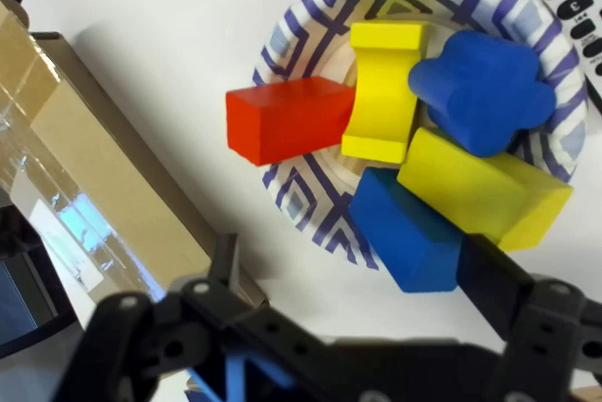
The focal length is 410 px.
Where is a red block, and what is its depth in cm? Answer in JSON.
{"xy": [287, 116], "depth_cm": 18.1}
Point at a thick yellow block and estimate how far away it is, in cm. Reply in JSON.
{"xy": [498, 197], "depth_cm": 15.3}
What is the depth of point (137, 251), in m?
0.263
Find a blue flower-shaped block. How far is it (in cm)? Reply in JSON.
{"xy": [485, 96], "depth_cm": 14.5}
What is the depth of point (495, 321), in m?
0.135
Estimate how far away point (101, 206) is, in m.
0.260
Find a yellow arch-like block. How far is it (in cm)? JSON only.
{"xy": [389, 42], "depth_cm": 17.0}
